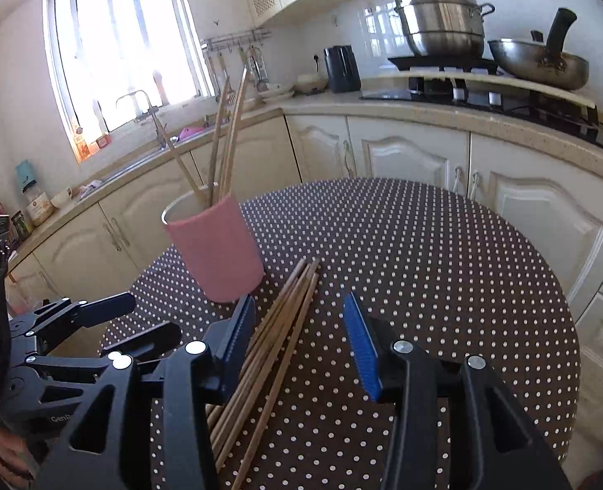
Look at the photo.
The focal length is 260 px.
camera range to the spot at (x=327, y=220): 14 inches
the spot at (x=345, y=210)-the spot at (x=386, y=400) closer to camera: the spot at (x=386, y=400)
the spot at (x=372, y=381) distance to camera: 3 inches
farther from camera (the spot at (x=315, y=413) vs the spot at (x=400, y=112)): the spot at (x=400, y=112)
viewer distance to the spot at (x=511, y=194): 15 inches
